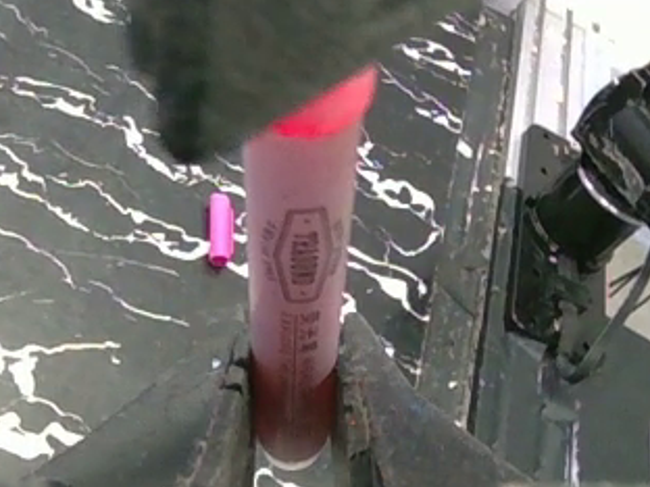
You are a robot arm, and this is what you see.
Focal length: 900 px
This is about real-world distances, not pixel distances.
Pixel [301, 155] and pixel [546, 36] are 74 cm apart.
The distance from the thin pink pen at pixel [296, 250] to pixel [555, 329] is 48 cm.
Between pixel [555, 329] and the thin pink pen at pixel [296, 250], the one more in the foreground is the thin pink pen at pixel [296, 250].
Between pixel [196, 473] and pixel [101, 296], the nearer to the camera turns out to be pixel [196, 473].
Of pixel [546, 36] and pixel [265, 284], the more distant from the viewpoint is pixel [546, 36].
